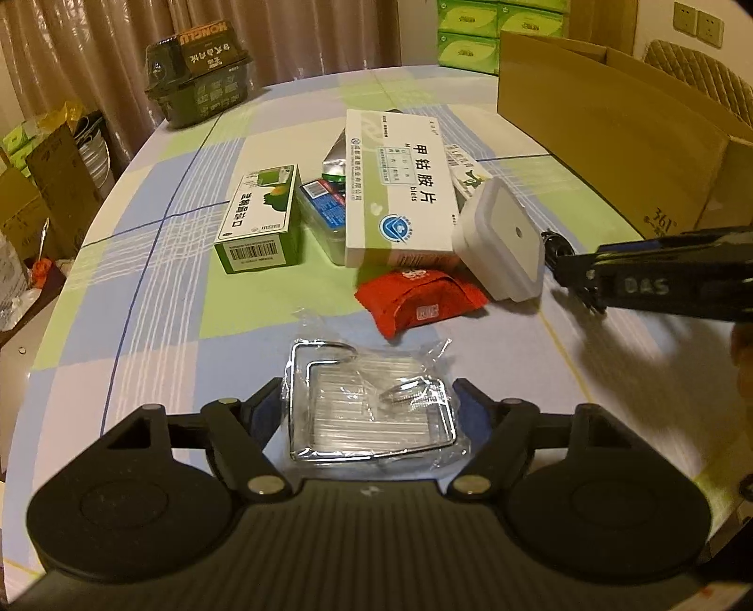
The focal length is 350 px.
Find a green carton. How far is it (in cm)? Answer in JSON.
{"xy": [259, 221], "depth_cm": 23.5}
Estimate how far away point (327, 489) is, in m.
0.061
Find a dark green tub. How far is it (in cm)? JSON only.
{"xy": [197, 71], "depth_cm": 40.8}
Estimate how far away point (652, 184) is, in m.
0.212
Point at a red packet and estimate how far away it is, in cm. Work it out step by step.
Position in the image: (419, 301)
Opposite edges: (370, 313), (466, 279)
Apparent size = sqrt((466 - 370)**2 + (313 - 279)**2) = 102 px
Real size ~ 6.1 cm
Depth = focal length * real size / apparent size = 350 * 6.1 / 102 = 20.9 cm
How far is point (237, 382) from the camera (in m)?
0.188
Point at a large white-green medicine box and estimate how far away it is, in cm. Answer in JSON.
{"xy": [400, 188], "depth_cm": 20.9}
